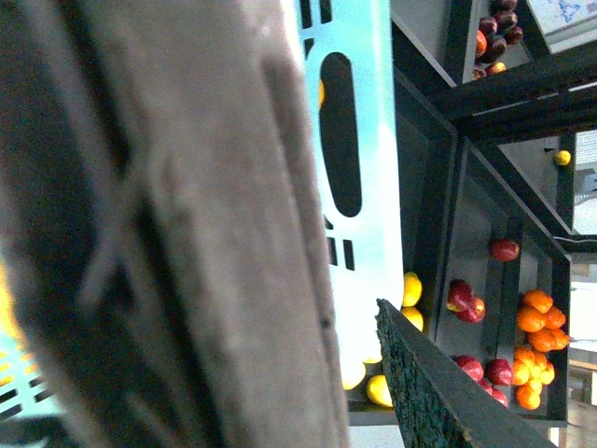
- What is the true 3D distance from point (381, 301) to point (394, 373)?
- roughly 1.7 cm
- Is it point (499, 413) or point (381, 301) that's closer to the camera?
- point (499, 413)
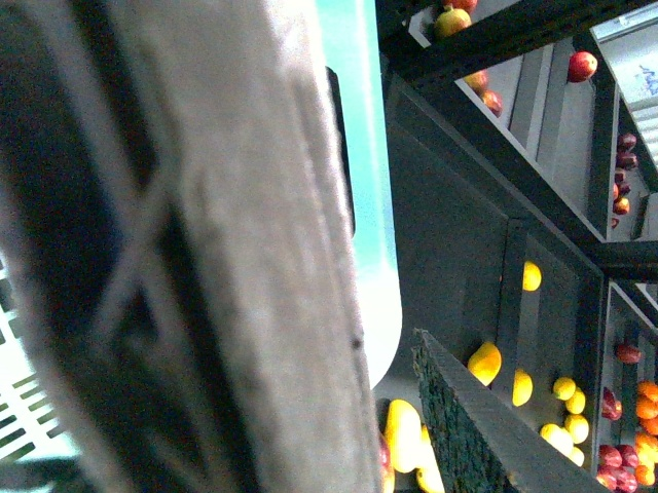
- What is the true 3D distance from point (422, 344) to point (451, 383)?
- roughly 1.6 cm
